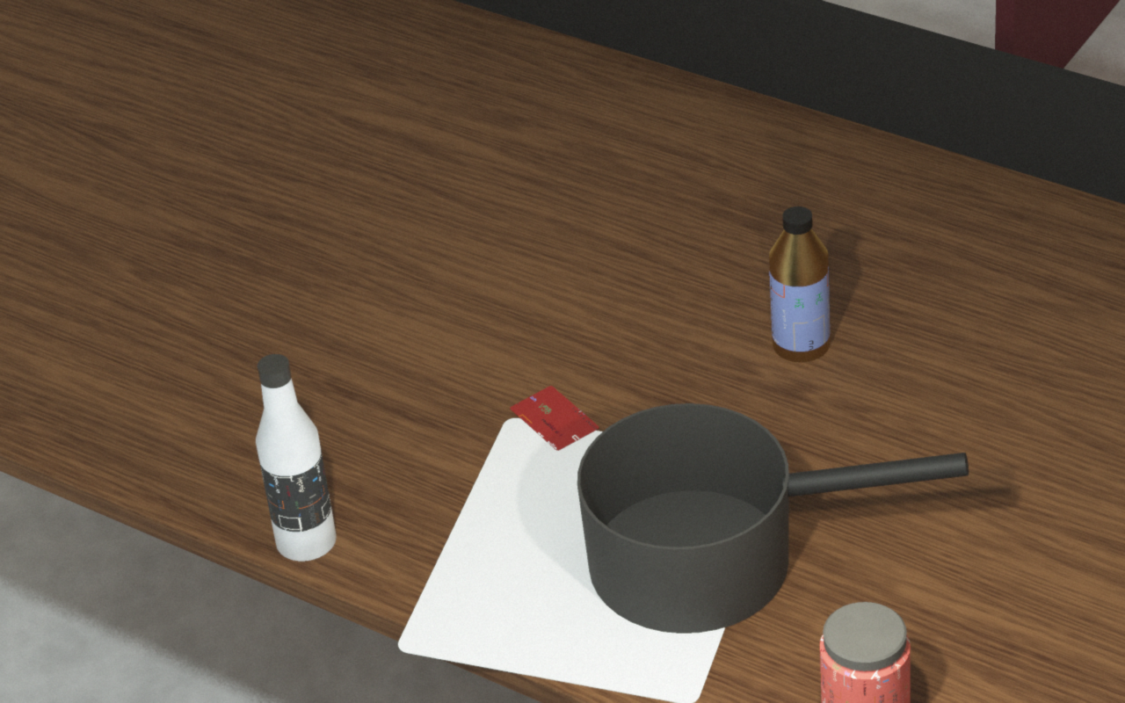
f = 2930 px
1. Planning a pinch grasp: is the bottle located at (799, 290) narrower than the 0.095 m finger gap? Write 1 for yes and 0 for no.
1
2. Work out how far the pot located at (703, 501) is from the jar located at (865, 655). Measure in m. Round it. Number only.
0.4
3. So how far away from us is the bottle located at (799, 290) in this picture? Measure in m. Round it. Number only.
3.0
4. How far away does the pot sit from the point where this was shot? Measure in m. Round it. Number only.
2.9
